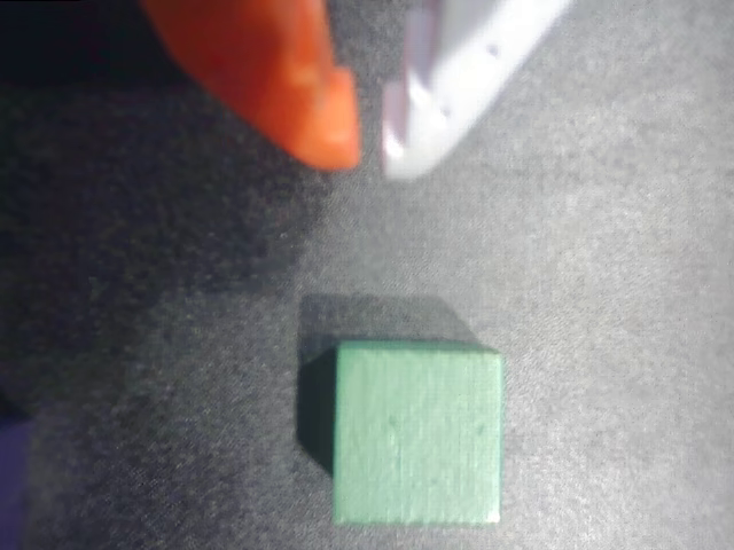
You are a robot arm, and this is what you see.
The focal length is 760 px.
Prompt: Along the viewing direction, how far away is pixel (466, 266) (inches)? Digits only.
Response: 3.5

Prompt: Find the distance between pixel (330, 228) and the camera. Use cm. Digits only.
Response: 8.9

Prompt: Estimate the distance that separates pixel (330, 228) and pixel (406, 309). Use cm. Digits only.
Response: 1.3

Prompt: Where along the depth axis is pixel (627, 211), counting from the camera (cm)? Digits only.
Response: 8.9

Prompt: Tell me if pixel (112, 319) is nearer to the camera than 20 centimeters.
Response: yes

